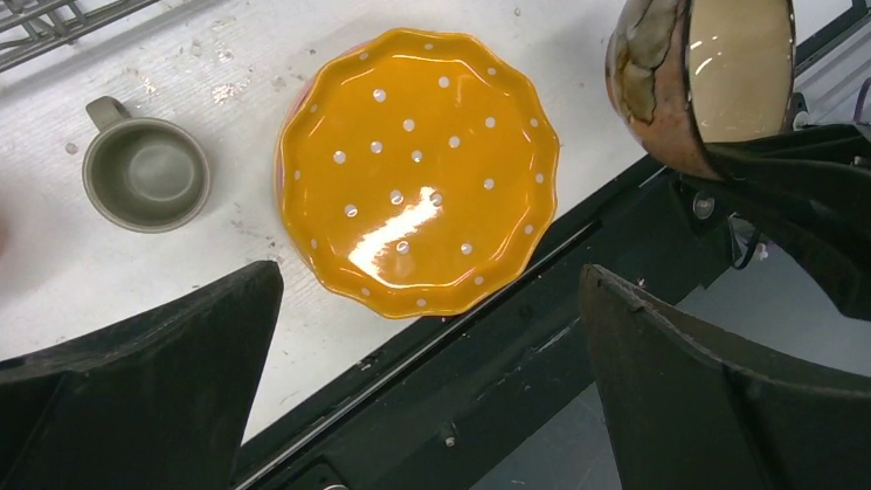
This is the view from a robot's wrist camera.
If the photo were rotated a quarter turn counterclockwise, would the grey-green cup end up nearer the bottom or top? Bottom.
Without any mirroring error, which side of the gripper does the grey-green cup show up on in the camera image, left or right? Left.
